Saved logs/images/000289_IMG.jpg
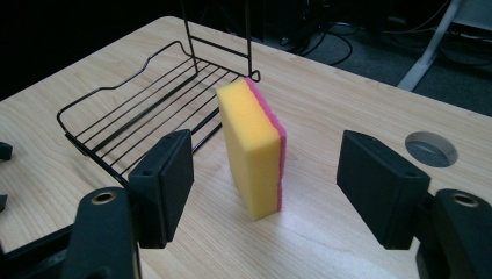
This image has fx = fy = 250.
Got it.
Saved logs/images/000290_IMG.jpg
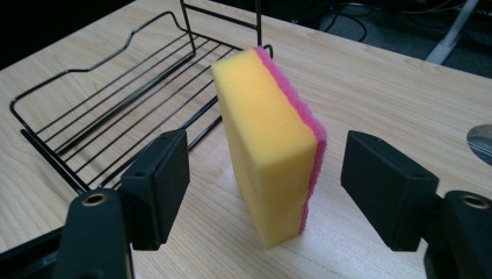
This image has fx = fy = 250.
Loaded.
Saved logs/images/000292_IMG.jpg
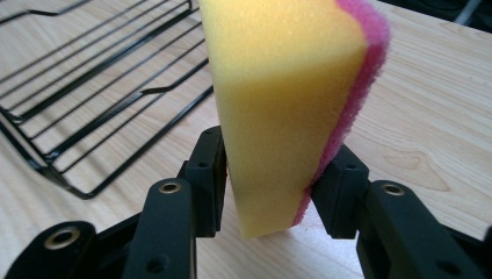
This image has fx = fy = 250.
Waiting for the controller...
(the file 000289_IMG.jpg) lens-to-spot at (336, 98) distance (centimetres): 33.8
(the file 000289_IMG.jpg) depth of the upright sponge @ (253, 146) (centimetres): 15.9
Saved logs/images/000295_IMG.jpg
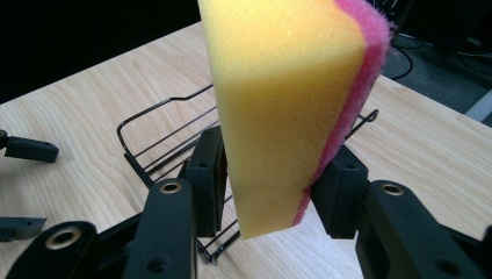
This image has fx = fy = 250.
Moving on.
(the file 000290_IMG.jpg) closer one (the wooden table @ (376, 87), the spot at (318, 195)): spot at (318, 195)
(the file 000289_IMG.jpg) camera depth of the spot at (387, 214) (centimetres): 7.5
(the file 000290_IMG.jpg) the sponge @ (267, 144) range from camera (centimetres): 9.5
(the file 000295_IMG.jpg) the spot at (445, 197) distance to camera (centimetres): 22.9
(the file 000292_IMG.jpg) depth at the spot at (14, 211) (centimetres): 15.9
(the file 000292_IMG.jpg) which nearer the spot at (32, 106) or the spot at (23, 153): spot at (23, 153)
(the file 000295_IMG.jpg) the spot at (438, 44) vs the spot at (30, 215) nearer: spot at (30, 215)
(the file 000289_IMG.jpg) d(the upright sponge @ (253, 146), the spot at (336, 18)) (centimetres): 190.6
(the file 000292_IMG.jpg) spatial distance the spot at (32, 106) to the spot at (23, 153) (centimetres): 10.7
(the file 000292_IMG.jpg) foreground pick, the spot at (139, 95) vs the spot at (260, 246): spot at (260, 246)
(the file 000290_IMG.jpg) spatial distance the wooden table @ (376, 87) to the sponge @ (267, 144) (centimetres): 21.6
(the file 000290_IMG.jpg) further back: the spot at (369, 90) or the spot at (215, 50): spot at (215, 50)
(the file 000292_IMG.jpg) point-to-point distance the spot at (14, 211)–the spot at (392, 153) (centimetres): 24.6
